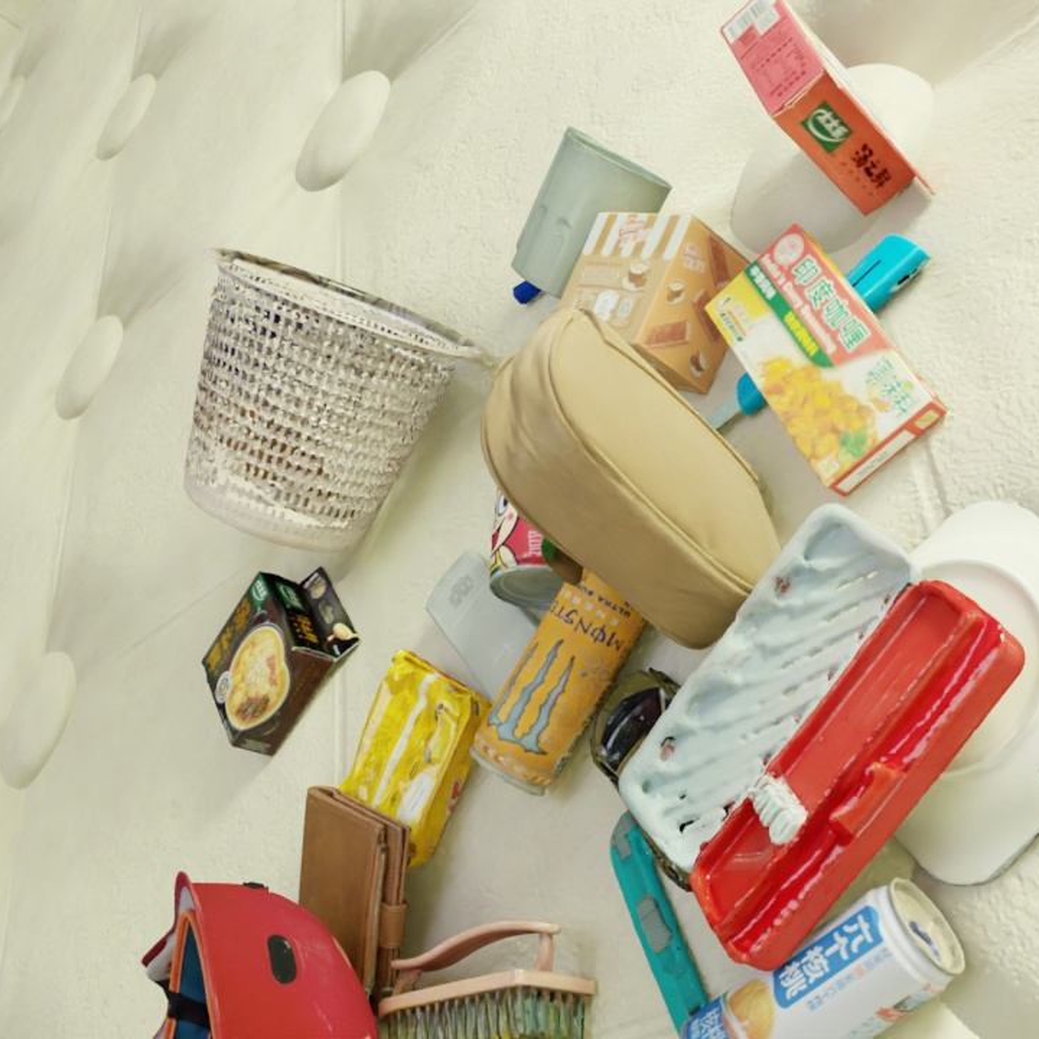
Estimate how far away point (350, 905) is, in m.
0.861
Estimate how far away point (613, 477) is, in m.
0.699
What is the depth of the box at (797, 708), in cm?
65.7
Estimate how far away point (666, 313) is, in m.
0.850
